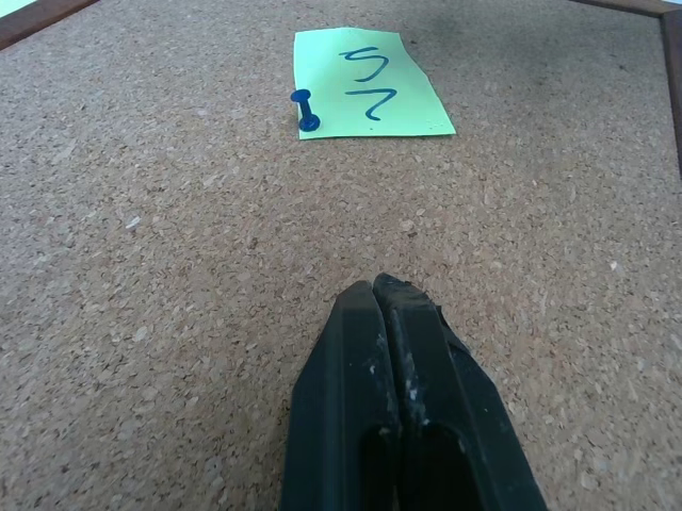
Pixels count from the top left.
Operator: For this image, is the camera closer to the spot at x=225, y=330 or not, when compared with the green note? True or false?
Robot: true
Operator: Find the blue pushpin. Give the pixel, then the depth in centimeters.
Robot: x=308, y=114, 14 cm
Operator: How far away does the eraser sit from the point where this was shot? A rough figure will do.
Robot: I don't see any eraser in this image.
